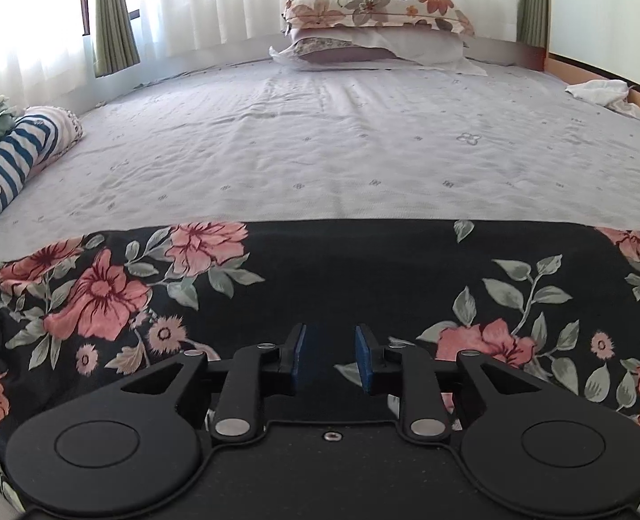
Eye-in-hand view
Of the bed at pixel (x=334, y=156) and the spot at pixel (x=334, y=281), which one is farther from the camera? Reply in plain English.
Answer:
The bed is the more distant one.
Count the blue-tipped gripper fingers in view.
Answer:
There are two blue-tipped gripper fingers.
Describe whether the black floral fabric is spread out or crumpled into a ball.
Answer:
The black floral fabric is spread out flat.
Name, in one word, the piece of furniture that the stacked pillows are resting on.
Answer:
Bed
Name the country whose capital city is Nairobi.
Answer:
Nairobi is the capital of Kenya.
